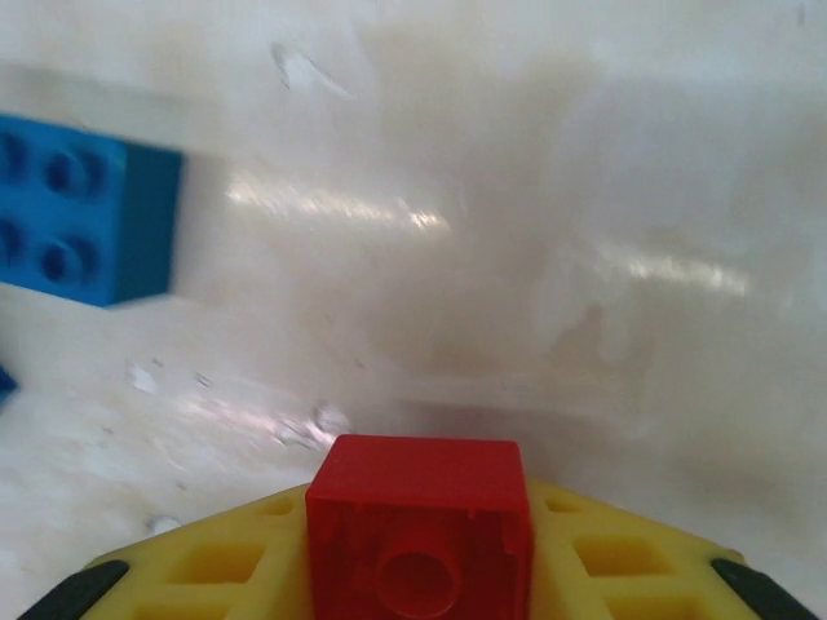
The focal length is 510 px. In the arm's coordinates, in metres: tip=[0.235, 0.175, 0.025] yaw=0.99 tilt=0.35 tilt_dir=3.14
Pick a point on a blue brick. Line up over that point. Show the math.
Blue brick: at (87, 199)
Where the gripper would land: (417, 507)
Offset right in the picture ≈ -0.058 m
Offset up in the picture ≈ 0.056 m
Picture right, in the arm's axes = (cos(yaw), sin(yaw)) = (cos(0.99), sin(0.99)) = (0.549, 0.836)
Picture up, in the arm's axes = (-sin(yaw), cos(yaw)) = (-0.836, 0.549)
Move = offset right · picture right + offset up · picture up = -0.058 · (0.549, 0.836) + 0.056 · (-0.836, 0.549) = (-0.079, -0.018) m
New position = tip + move = (0.235, 0.175) + (-0.079, -0.018) = (0.156, 0.157) m
Length of the move = √((-0.079)² + (-0.018)²) = 0.081 m
Lined up before the move (within 0.02 m)? 0.081 ≥ 0.02, so no
